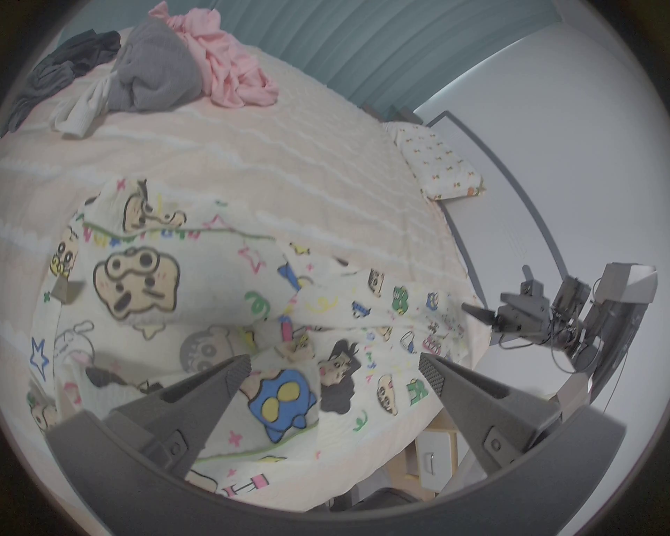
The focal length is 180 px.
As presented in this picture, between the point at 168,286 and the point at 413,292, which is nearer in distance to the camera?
the point at 168,286

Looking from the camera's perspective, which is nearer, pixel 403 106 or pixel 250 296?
pixel 250 296

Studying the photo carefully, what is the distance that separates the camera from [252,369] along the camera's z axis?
0.09 meters

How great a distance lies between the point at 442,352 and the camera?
25.8 centimetres

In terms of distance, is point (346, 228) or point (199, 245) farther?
point (346, 228)

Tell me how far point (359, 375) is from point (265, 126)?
0.38 meters

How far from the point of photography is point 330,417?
0.13 metres

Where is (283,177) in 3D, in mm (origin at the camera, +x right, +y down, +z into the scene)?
(-68, -121, 221)

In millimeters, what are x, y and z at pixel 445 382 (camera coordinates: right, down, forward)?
(50, 51, 65)

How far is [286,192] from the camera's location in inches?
8.42

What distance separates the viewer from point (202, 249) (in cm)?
9.8

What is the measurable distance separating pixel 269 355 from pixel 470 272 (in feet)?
3.24

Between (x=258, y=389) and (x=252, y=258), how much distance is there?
84mm

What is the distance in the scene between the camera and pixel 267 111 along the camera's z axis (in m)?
0.27

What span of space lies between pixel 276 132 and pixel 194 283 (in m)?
0.29

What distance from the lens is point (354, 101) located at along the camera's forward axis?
1143 mm

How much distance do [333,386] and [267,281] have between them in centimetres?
10.6

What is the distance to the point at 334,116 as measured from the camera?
1.644 ft

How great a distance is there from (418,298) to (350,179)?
0.26 metres

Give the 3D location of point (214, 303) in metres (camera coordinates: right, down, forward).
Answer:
(-0.068, 0.020, 0.091)

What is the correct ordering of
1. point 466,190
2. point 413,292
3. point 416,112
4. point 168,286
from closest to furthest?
point 168,286 < point 413,292 < point 466,190 < point 416,112

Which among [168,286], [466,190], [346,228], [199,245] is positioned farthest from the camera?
[466,190]

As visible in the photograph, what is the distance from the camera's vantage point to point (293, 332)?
142 mm
